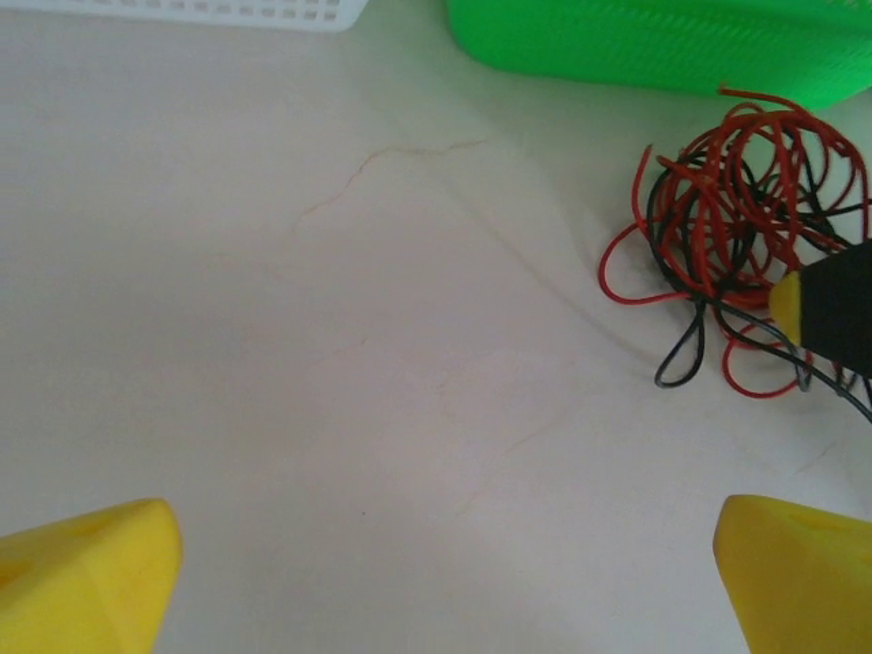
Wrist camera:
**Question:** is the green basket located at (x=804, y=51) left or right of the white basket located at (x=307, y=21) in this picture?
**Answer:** right

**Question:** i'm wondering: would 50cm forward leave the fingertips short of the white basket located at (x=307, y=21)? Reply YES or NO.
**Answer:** NO.

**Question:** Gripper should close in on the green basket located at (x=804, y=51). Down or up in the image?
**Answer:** up

